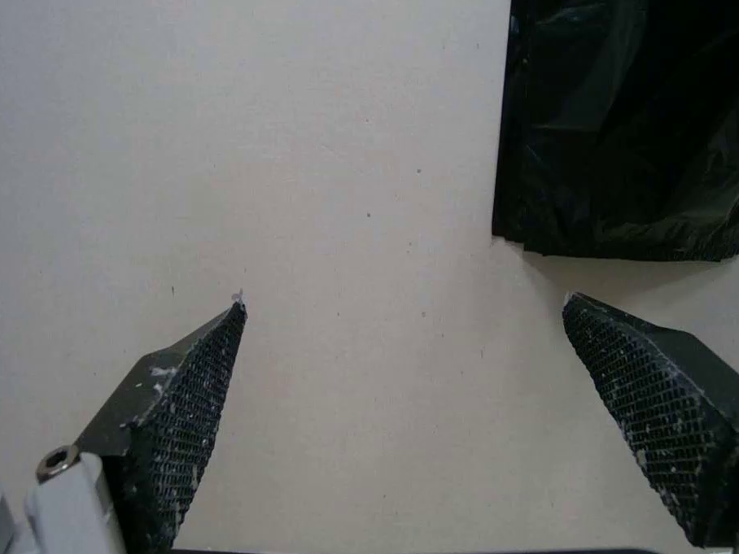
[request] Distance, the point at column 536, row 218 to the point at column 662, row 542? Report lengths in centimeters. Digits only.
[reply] 39.0
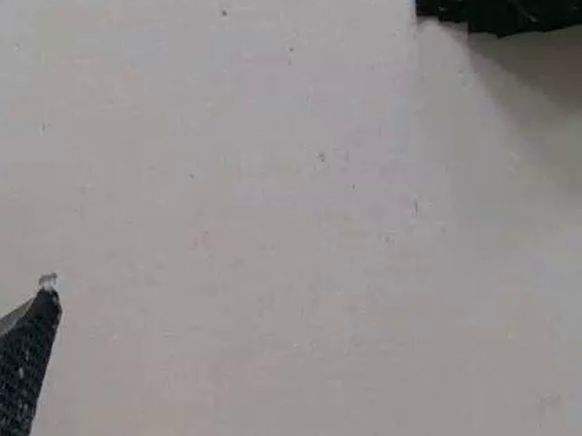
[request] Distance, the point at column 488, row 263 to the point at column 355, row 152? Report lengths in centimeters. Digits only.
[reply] 13.5
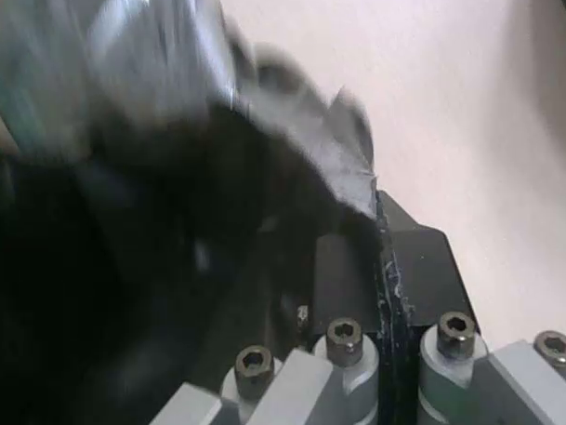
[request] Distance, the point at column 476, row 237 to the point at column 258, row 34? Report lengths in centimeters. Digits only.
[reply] 31.4
